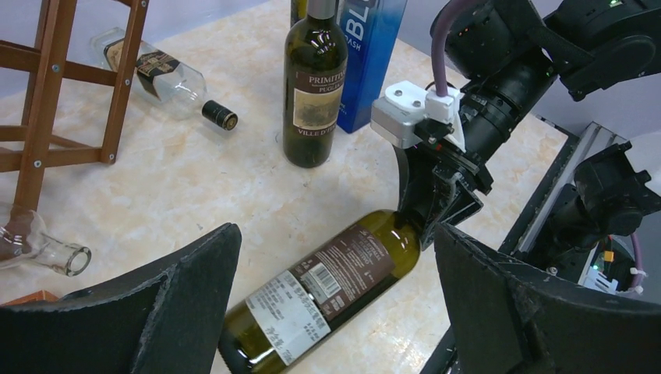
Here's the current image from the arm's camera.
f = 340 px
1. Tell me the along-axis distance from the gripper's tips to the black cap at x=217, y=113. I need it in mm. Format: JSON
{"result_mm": 318}
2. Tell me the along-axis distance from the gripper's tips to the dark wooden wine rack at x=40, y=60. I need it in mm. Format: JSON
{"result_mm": 234}
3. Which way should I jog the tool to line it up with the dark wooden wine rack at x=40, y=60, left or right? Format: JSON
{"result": "left"}
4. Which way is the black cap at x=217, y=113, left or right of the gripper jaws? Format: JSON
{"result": "left"}
